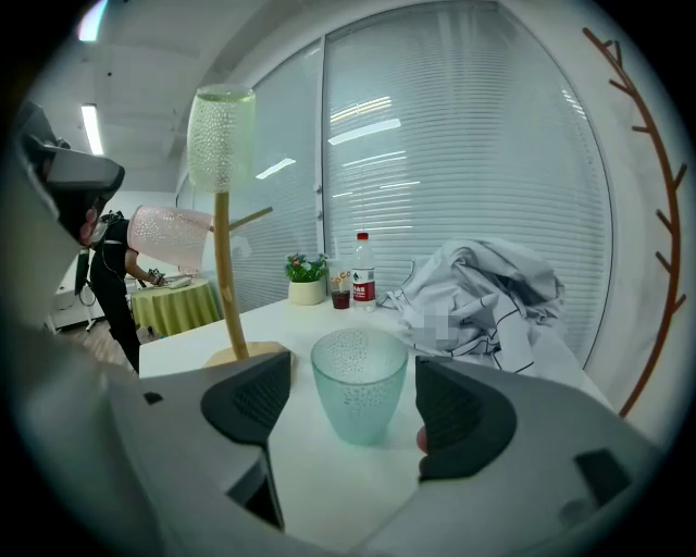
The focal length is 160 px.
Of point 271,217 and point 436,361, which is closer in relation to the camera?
point 436,361

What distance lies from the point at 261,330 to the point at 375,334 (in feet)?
1.06

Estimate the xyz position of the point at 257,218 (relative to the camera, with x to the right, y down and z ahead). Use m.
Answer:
(-0.127, -0.079, 0.204)

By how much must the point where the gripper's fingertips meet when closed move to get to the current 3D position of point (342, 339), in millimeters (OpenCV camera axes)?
(1, 7, 38)

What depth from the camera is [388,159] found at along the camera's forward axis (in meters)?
0.47

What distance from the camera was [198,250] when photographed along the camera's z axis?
146 millimetres

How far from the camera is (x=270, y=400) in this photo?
63 mm

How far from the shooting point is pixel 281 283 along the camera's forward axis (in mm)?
799

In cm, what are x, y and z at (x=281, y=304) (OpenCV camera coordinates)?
(-23.9, 10.3, 54.8)

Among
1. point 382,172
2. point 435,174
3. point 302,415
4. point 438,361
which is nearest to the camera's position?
point 438,361

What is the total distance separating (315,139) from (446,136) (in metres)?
0.50

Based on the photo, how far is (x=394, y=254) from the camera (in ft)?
1.68

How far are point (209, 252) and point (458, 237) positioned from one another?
1891mm

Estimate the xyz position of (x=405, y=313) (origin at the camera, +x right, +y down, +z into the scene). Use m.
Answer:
(0.121, 0.084, 0.339)

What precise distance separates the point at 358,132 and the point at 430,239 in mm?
476

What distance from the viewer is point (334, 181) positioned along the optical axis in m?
0.57

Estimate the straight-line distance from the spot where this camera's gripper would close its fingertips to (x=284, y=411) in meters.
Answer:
0.13

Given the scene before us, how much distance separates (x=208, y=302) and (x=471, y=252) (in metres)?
1.83

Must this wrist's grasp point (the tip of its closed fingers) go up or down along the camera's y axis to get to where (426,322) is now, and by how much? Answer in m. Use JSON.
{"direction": "down", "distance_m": 0.031}

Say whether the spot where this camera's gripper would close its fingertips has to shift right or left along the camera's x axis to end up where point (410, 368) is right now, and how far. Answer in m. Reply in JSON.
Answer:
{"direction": "right", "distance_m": 0.100}

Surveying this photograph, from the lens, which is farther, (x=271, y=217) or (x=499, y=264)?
(x=271, y=217)

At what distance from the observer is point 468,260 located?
0.890ft

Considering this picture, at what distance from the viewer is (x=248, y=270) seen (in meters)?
0.95

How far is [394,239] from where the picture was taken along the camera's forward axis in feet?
1.66

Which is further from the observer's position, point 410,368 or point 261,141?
point 261,141

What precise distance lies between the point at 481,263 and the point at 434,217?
23.0cm

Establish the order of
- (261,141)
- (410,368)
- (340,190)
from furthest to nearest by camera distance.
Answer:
(261,141), (340,190), (410,368)
